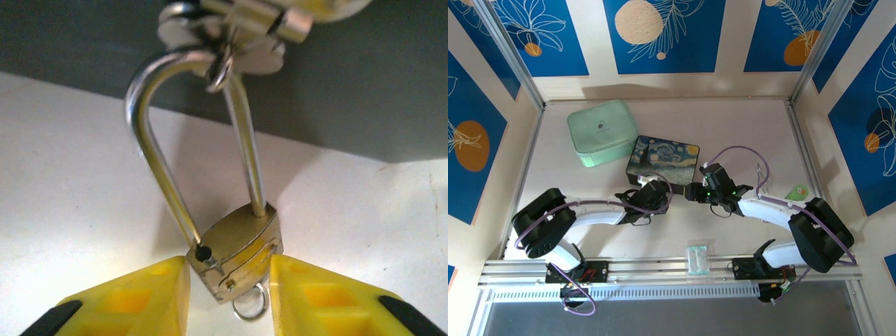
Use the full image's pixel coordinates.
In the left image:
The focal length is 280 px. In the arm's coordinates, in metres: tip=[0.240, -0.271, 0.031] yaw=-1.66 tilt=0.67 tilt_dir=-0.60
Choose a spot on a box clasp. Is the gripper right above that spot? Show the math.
Box clasp: pixel (238, 42)
Where the gripper would land: (229, 268)
Error right in the image ~ -0.018 m (measured parallel to the ground, though from here the point appears right of the landing spot)
Error up in the image ~ 0.051 m
Image right, in the arm's axes = (cos(yaw), sin(yaw)) = (cos(-1.66), sin(-1.66)) = (-0.089, -0.996)
Image up, in the arm's axes = (-sin(yaw), cos(yaw)) = (0.996, -0.089)
Move = error right * image right + error up * image up = -0.018 * (-0.089, -0.996) + 0.051 * (0.996, -0.089) = (0.052, 0.013) m
Target = tip + move = (0.240, -0.271) + (0.052, 0.013) = (0.292, -0.258) m
Length of the move = sqrt(0.052**2 + 0.013**2) = 0.054 m
Lined up (within 0.02 m)? 0.054 >= 0.02, so no
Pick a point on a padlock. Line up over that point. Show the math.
Padlock: pixel (241, 241)
Where the gripper would land: (229, 268)
Error right in the image ~ 0.002 m
Error up in the image ~ 0.009 m
Image right, in the arm's axes = (cos(yaw), sin(yaw)) = (cos(-1.66), sin(-1.66)) = (-0.089, -0.996)
Image up, in the arm's axes = (-sin(yaw), cos(yaw)) = (0.996, -0.089)
Move = error right * image right + error up * image up = 0.002 * (-0.089, -0.996) + 0.009 * (0.996, -0.089) = (0.009, -0.003) m
Target = tip + move = (0.240, -0.271) + (0.009, -0.003) = (0.249, -0.274) m
Length of the move = sqrt(0.009**2 + (-0.003)**2) = 0.009 m
Already lined up (within 0.02 m)? 0.009 < 0.02, so yes
